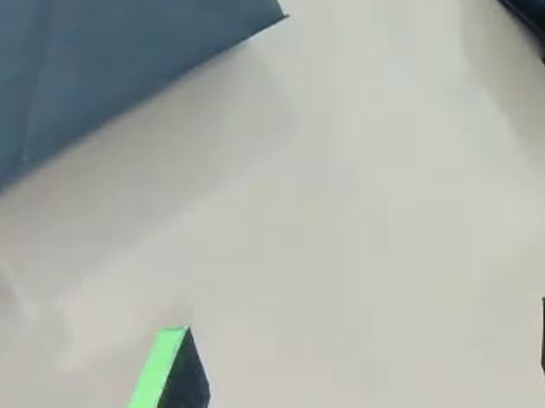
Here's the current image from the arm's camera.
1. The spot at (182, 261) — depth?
15.6 inches
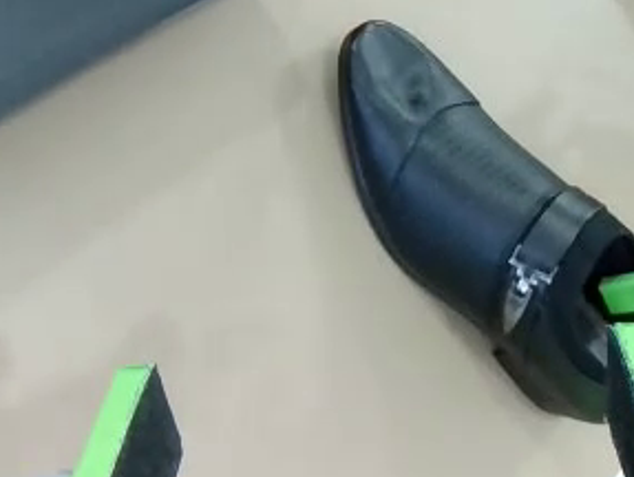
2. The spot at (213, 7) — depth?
16.5 inches
